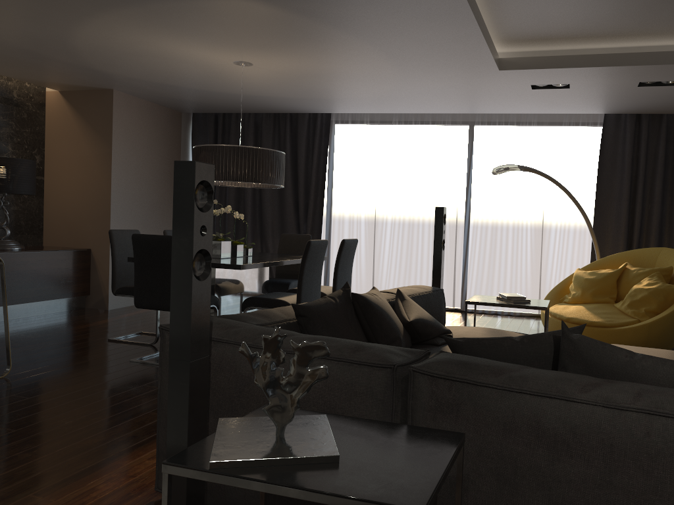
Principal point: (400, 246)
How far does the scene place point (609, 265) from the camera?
19.2 ft

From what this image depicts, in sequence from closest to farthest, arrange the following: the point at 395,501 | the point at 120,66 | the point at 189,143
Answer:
the point at 395,501, the point at 120,66, the point at 189,143

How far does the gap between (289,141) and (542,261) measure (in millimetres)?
3673

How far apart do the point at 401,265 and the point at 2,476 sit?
5606 mm

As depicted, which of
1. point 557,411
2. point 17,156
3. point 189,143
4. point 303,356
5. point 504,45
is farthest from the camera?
point 189,143

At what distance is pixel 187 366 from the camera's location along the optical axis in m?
1.68

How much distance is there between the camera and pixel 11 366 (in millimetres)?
3850

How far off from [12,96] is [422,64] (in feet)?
15.4

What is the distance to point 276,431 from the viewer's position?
4.68ft

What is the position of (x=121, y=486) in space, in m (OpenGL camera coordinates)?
(-1.14, -0.98, -2.36)

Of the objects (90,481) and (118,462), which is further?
(118,462)

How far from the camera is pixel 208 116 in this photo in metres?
7.96

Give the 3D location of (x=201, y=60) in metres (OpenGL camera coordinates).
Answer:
(-1.77, 1.66, -5.15)

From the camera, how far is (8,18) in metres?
4.23

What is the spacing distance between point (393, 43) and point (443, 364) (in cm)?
330

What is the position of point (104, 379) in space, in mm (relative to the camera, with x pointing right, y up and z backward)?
(-1969, -884, -3846)

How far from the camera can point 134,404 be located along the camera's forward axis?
3.38 meters

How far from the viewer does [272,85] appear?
5.98 metres

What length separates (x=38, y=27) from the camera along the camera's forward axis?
4.43 meters

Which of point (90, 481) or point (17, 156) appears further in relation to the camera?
point (17, 156)

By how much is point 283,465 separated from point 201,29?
3.88 metres

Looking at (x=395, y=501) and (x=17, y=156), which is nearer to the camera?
(x=395, y=501)

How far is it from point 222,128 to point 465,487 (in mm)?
7206
